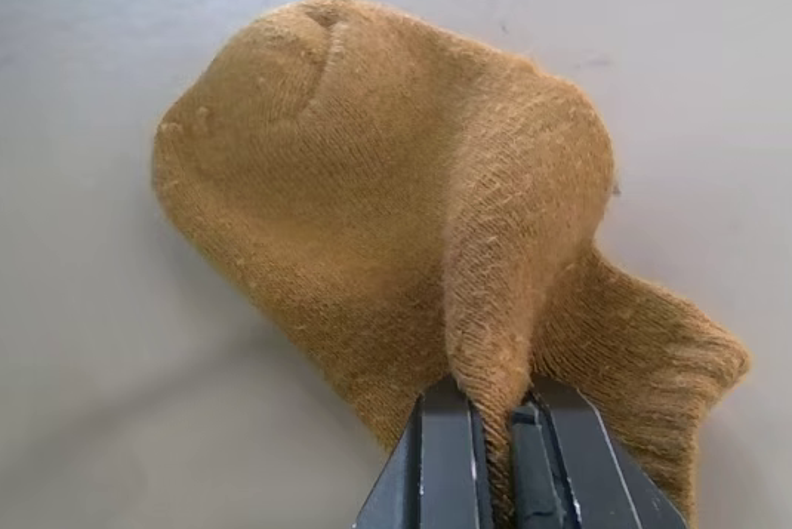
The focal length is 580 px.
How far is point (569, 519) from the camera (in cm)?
6.2
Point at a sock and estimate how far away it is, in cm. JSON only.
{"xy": [400, 185], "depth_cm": 11.0}
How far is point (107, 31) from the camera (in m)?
0.141
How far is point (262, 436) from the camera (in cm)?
10.2
